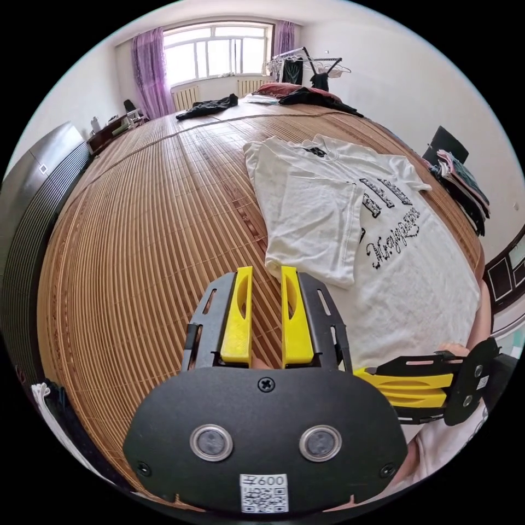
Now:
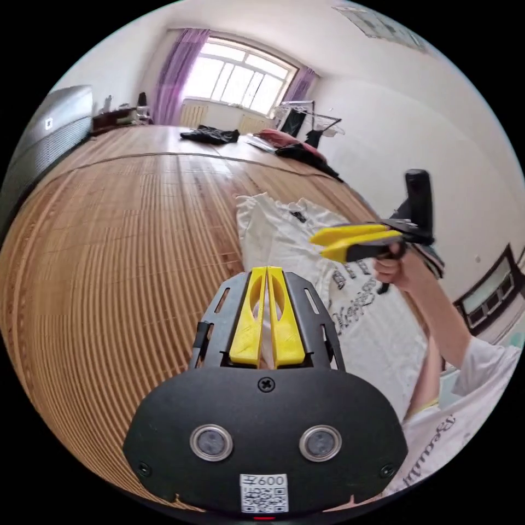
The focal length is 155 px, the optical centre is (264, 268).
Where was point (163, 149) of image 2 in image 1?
[164, 134]
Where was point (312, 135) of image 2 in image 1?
[317, 79]
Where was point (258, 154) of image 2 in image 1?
[261, 108]
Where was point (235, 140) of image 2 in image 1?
[235, 103]
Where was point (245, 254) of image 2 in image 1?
[257, 192]
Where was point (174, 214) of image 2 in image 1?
[182, 181]
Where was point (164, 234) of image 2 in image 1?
[175, 200]
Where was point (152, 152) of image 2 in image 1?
[154, 141]
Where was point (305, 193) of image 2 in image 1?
[321, 131]
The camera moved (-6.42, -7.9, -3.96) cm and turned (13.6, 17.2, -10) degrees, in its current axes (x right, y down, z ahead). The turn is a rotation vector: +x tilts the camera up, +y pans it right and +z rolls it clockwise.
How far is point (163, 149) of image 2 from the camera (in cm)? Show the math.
Same point in image 1: (164, 134)
Lens distortion: too large to triangulate
Depth: about 74.7 cm
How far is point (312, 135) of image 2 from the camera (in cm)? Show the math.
Same point in image 1: (317, 79)
Lens distortion: too large to triangulate
Depth: about 322.7 cm
